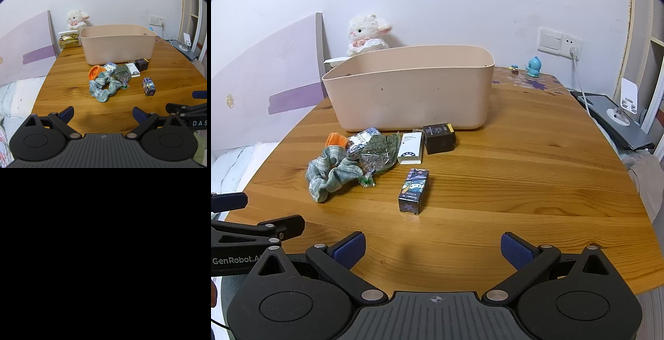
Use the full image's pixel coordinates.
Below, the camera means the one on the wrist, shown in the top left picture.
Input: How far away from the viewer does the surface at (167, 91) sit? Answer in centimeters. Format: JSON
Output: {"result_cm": 25.6}
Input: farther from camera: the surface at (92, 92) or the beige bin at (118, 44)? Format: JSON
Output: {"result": "beige bin at (118, 44)"}
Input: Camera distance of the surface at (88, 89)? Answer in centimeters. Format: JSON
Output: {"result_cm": 28.4}
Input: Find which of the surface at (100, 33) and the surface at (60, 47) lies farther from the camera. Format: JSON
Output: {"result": "surface at (60, 47)"}
